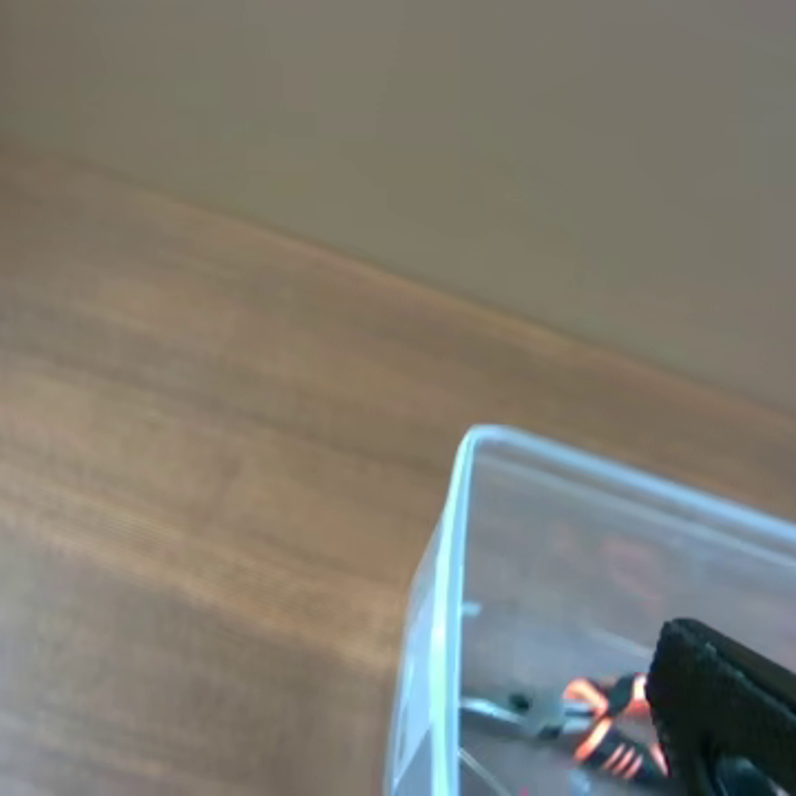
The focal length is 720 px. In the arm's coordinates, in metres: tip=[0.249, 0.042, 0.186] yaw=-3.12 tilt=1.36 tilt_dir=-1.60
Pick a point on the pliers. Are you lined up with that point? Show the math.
Pliers: pixel (569, 717)
Going straight down, the gripper lands: below the picture
Gap right in the picture ~ 0.162 m
Gap up in the picture ~ 0.106 m
Picture right, in the arm's axes = (cos(yaw), sin(yaw)) = (cos(-3.12), sin(-3.12)) = (-1.000, -0.022)
Picture up, in the arm's axes = (-sin(yaw), cos(yaw)) = (0.022, -1.000)
Move = gap right * picture right + gap up * picture up = 0.162 * (-1.000, -0.022) + 0.106 * (0.022, -1.000) = (-0.160, -0.110) m
Target = tip + move = (0.249, 0.042) + (-0.160, -0.110) = (0.089, -0.068) m
Distance to move = sqrt((-0.160)**2 + (-0.110)**2) = 0.194 m
Lined up (within 0.02 m)? 0.194 >= 0.02, so no
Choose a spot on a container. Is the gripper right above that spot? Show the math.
Container: pixel (584, 551)
Going straight down, the gripper lands: below the picture
Gap right in the picture ~ 0.172 m
Gap up in the picture ~ 0.172 m
Picture right, in the arm's axes = (cos(yaw), sin(yaw)) = (cos(-3.12), sin(-3.12)) = (-1.000, -0.022)
Picture up, in the arm's axes = (-sin(yaw), cos(yaw)) = (0.022, -1.000)
Move = gap right * picture right + gap up * picture up = 0.172 * (-1.000, -0.022) + 0.172 * (0.022, -1.000) = (-0.168, -0.176) m
Target = tip + move = (0.249, 0.042) + (-0.168, -0.176) = (0.081, -0.134) m
Distance to move = sqrt((-0.168)**2 + (-0.176)**2) = 0.243 m
Lined up (within 0.02 m)? 0.243 >= 0.02, so no
